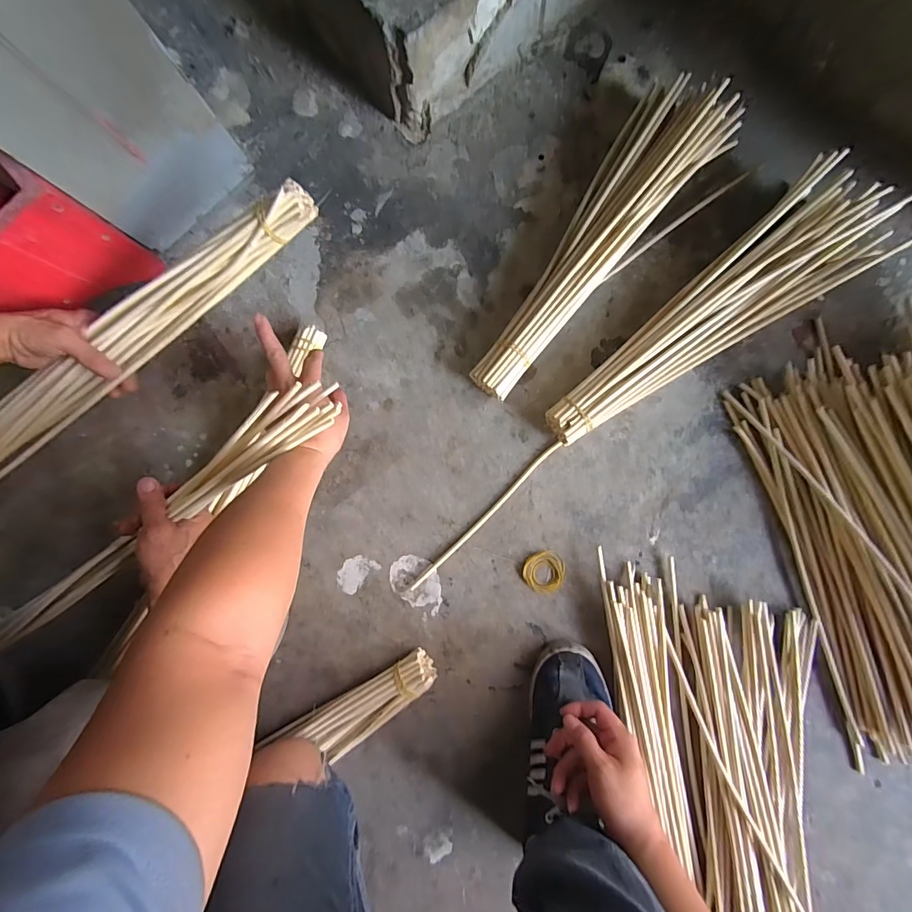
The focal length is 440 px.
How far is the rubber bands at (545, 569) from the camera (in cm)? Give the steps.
Edges: (519, 571), (565, 571)
Real size ≈ 6.1 cm
Apparent size = 565 - 519 = 46 px
Depth = focal length * real size / apparent size = 440 * 6.1 / 46 = 58.3 cm
